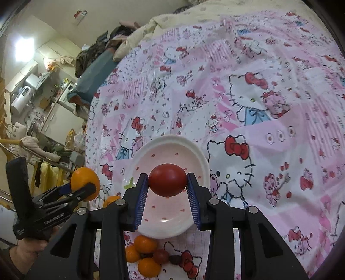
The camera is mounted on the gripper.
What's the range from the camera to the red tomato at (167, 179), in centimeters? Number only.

11.4

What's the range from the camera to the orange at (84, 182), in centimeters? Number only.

18.2

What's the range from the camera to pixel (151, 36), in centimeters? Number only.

57.8

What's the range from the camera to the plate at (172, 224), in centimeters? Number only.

19.5

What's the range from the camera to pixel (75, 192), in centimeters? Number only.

15.5

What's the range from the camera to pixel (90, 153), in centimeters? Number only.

45.1

